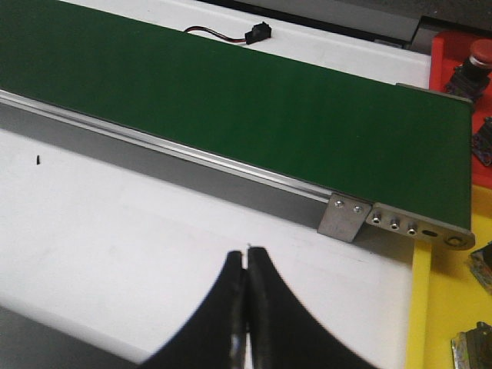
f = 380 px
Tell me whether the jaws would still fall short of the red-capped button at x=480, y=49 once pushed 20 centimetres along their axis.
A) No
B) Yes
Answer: B)
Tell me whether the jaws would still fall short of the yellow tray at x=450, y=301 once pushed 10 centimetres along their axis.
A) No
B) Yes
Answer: B)
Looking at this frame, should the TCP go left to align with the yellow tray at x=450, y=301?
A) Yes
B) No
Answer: B)
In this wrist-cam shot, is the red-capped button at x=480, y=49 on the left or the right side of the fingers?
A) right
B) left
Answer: A)
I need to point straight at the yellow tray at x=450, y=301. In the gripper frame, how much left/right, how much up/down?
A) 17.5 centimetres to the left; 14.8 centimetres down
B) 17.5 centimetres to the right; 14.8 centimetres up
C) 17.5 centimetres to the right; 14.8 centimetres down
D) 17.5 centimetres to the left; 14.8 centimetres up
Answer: C)
